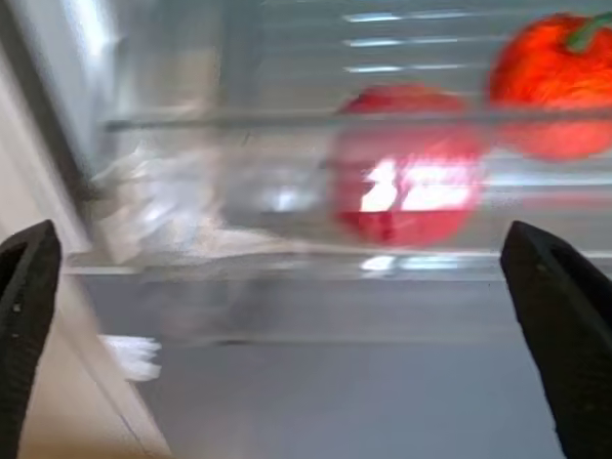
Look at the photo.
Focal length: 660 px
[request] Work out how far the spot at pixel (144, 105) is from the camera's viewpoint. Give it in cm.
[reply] approx. 38.5 cm
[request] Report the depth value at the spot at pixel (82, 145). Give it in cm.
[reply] approx. 40.3 cm
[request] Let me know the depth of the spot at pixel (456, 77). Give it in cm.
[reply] approx. 42.3 cm
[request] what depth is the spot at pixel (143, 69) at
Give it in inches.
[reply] approx. 15.1 in
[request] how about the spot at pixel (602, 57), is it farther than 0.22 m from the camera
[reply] yes
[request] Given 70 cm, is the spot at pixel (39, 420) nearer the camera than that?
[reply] no
